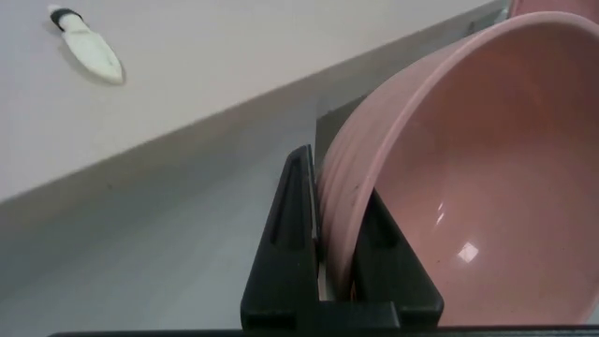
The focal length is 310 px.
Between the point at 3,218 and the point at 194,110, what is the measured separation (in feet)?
0.35

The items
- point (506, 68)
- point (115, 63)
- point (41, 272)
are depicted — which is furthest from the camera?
point (115, 63)

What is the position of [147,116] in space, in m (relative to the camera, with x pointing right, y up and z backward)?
(-0.090, 0.032, -0.181)

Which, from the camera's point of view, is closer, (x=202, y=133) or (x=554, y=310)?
(x=554, y=310)

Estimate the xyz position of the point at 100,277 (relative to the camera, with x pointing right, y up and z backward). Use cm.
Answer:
(-13.1, -7.1, -19.8)

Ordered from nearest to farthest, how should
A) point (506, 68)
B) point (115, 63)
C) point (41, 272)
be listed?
1. point (506, 68)
2. point (41, 272)
3. point (115, 63)

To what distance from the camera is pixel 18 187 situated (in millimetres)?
132

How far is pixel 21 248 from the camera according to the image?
0.15 meters

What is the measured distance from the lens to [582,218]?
0.441 feet

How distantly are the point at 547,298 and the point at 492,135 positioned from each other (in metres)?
0.08

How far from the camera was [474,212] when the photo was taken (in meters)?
0.16

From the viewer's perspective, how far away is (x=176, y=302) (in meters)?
0.28

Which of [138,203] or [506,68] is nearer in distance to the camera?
[506,68]

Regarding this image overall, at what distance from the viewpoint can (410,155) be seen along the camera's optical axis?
147 millimetres

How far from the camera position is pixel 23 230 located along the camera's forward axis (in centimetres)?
14.5

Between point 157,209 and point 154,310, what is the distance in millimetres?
120

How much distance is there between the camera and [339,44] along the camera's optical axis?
308 mm

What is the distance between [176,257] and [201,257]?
30mm

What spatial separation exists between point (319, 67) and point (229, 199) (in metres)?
0.14

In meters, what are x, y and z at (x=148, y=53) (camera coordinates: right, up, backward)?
(-0.125, 0.098, -0.253)

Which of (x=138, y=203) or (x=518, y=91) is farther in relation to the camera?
(x=138, y=203)

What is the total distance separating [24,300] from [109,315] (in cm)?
6.9

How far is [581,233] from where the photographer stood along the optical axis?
5.31 inches
